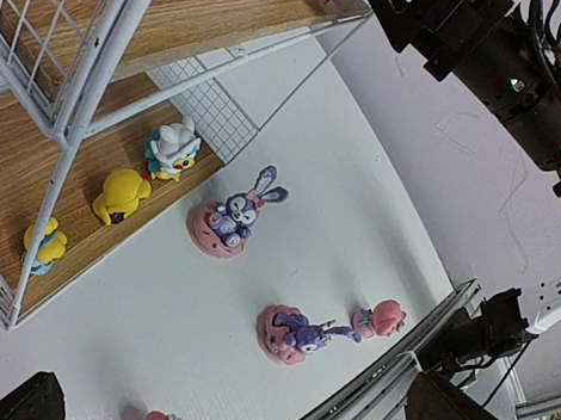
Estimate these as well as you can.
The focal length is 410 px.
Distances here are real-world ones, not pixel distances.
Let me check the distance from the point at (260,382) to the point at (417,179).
Approximately 548mm
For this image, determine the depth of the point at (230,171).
Approximately 484mm
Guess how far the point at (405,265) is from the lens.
Approximately 643mm
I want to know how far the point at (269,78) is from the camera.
Approximately 638mm
